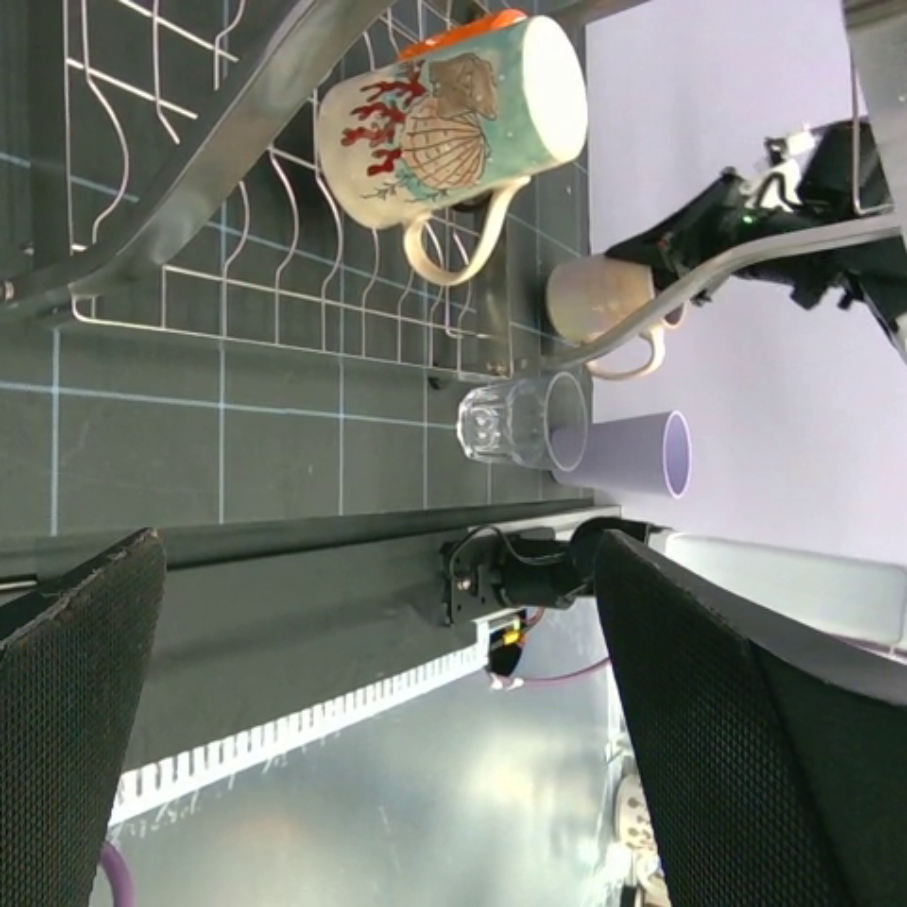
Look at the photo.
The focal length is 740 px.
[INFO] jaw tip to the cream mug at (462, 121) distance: 32cm
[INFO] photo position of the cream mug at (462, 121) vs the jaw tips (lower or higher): higher
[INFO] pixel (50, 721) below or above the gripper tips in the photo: below
